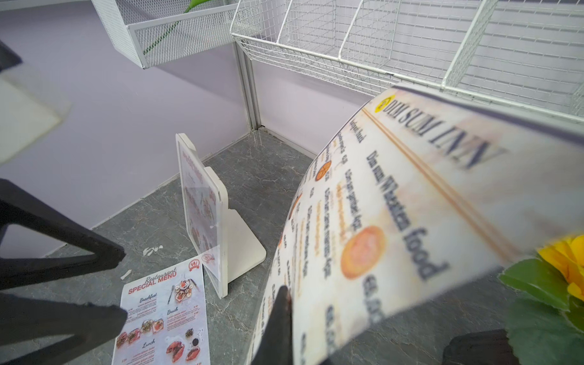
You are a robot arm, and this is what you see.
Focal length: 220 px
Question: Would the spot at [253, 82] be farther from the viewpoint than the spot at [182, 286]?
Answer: yes

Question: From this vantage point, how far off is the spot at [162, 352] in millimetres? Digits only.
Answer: 329

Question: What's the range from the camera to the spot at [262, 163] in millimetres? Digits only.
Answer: 612

